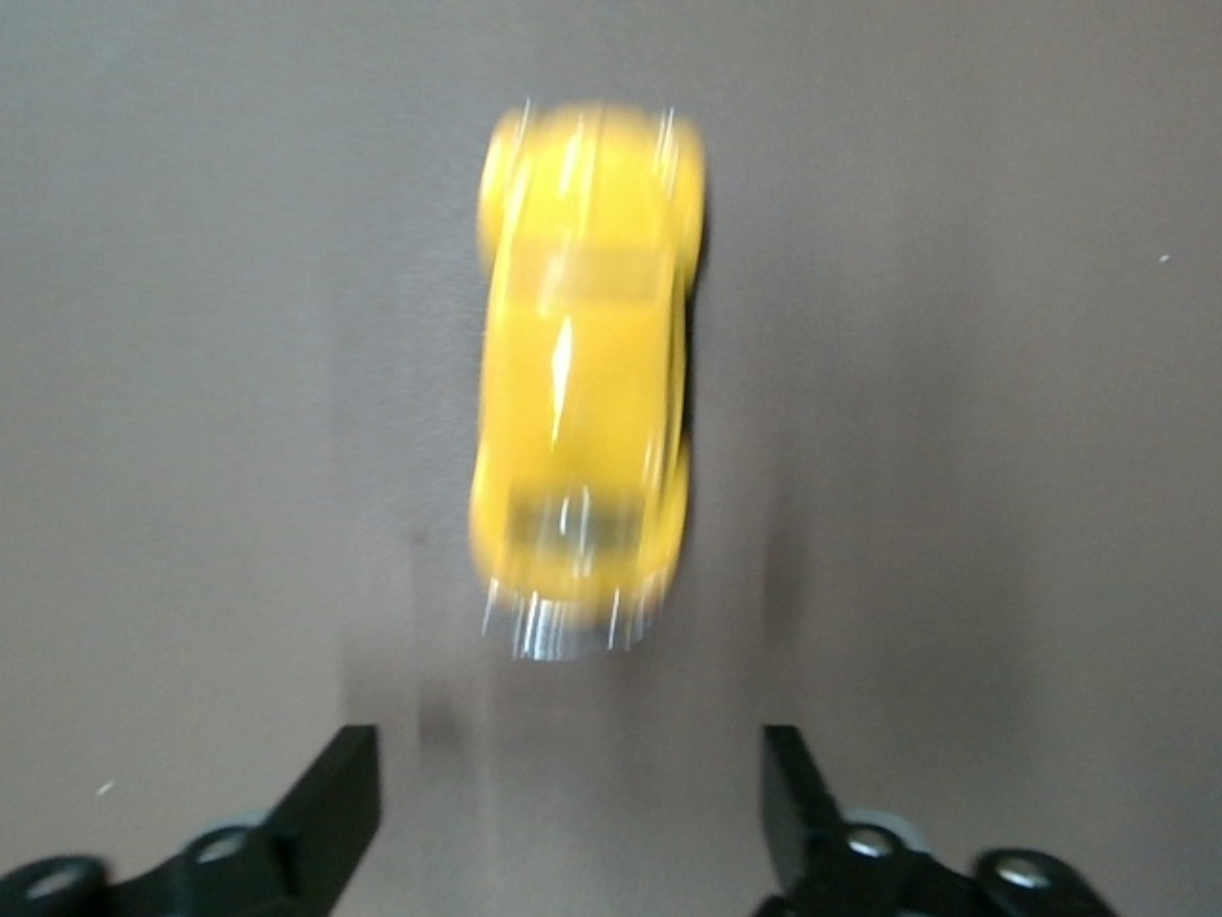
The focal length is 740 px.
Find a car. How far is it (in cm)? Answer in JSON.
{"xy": [583, 365], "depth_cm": 14.1}
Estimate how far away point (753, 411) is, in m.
0.175
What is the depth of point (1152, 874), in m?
0.176
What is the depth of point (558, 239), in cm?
14.3
